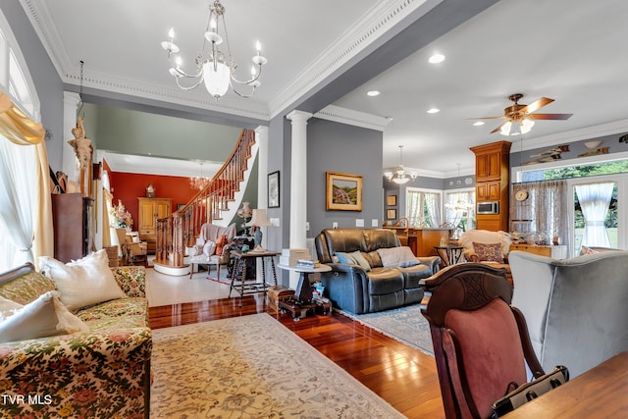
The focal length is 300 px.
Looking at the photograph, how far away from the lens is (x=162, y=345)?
2693mm

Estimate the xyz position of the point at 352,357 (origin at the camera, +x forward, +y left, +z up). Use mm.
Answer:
(2521, -322, -1231)

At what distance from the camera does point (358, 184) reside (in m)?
5.05

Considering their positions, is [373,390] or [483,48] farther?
[483,48]

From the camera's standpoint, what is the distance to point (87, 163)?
419 cm

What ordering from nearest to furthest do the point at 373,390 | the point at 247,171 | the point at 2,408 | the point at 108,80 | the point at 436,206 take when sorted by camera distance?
the point at 2,408 → the point at 373,390 → the point at 108,80 → the point at 247,171 → the point at 436,206

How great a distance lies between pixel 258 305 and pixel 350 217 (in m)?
2.02

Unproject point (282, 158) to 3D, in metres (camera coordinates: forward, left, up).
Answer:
(4.44, 0.47, 0.75)

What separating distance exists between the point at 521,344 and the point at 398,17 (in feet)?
8.09

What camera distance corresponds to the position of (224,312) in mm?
3689

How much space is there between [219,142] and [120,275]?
17.7 feet

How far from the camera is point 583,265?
158 centimetres

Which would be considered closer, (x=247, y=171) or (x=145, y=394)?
(x=145, y=394)

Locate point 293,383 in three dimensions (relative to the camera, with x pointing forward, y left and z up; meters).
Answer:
(2.10, 0.14, -1.20)

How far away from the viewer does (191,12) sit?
8.67ft

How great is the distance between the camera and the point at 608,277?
1649mm

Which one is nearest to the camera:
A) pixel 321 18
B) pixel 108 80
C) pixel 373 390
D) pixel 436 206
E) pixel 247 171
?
pixel 373 390

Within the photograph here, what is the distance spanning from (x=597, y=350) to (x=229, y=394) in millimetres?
2179

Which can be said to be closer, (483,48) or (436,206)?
(483,48)

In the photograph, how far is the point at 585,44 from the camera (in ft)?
9.77

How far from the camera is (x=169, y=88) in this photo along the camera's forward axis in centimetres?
410

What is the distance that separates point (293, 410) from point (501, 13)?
339cm

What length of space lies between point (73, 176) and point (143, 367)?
3.52 m
